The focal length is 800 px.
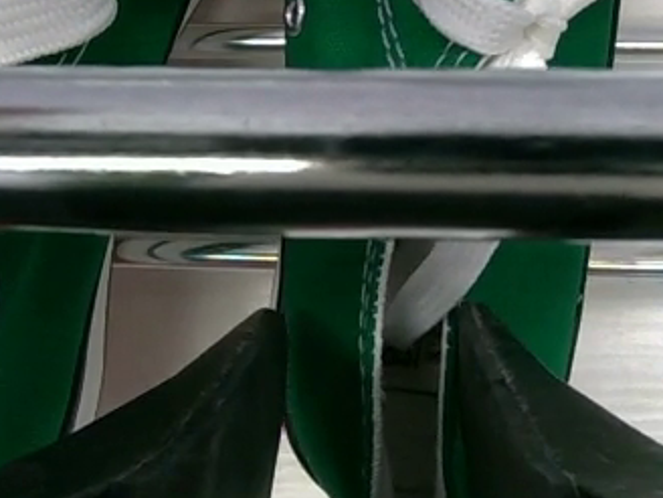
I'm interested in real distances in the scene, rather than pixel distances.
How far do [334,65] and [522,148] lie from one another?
6.5 cm

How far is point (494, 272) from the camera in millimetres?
155

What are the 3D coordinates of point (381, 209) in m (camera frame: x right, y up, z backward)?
(0.007, 0.005, -0.108)

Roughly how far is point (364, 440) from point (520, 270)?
4.6 centimetres

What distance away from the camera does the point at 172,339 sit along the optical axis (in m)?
0.24

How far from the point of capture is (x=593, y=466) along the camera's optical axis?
74 millimetres

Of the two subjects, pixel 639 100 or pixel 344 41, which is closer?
pixel 639 100

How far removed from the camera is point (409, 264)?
149mm

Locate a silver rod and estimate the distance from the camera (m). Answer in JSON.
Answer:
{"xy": [395, 146], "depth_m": 0.106}

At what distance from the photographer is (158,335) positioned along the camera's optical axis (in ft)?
0.79

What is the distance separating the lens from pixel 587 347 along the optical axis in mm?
225

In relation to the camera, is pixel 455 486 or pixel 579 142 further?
pixel 455 486

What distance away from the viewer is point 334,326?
15.1 cm

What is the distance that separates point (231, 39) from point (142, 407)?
0.495 ft

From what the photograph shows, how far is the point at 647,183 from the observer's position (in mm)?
103

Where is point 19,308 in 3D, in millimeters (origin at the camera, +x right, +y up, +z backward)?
(-58, -11, -155)

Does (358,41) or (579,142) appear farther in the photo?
(358,41)
